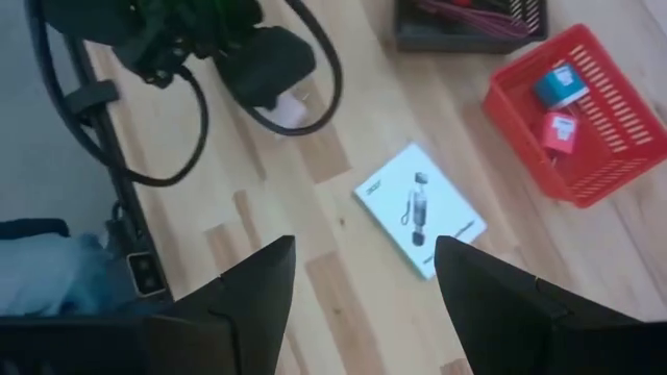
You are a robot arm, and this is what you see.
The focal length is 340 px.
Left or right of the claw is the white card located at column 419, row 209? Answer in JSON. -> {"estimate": "right"}
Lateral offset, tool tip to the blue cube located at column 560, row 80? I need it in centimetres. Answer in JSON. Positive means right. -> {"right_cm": 22.4}
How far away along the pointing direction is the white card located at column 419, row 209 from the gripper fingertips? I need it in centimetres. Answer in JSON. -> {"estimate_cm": 22.9}
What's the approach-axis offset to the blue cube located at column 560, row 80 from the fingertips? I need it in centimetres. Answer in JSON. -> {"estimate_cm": 27.2}
